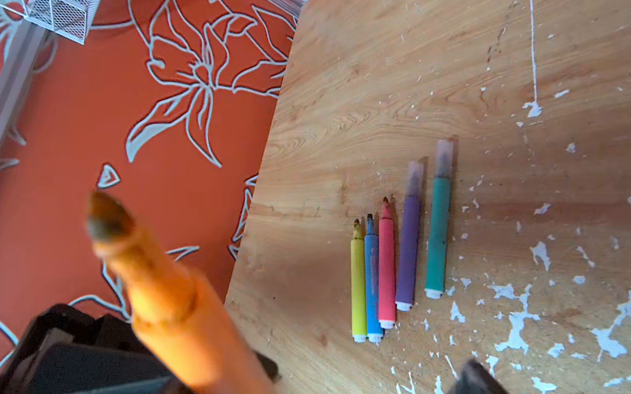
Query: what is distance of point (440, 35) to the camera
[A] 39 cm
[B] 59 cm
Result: [A]
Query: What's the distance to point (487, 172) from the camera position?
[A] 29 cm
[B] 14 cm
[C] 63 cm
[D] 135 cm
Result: [A]
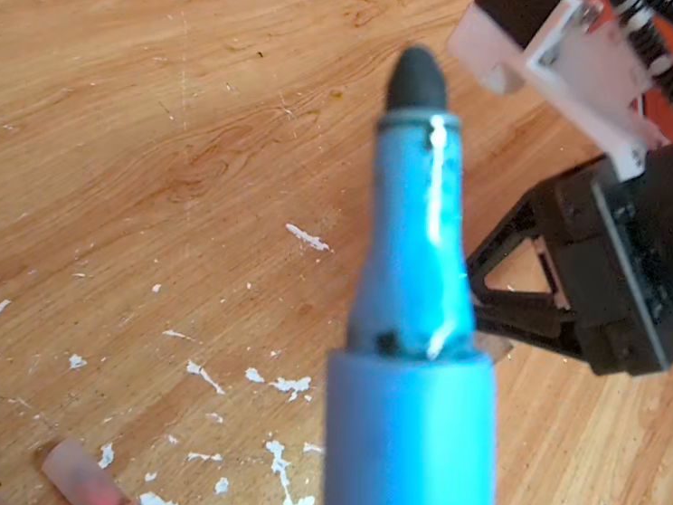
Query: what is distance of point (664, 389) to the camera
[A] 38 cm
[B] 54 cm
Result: [A]
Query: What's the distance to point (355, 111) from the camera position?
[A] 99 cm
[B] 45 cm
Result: [B]
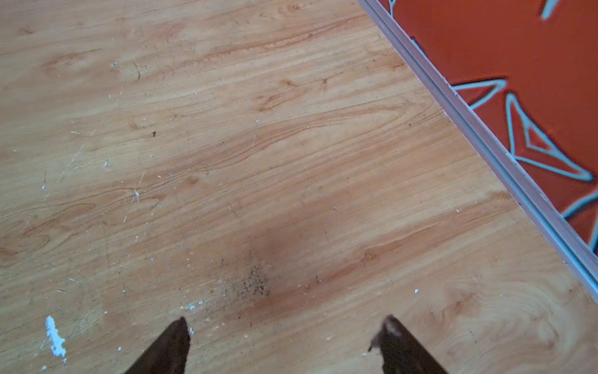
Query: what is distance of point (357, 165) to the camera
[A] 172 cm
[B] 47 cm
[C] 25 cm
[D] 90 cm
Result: [C]
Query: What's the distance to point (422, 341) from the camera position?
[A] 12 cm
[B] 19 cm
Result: [B]
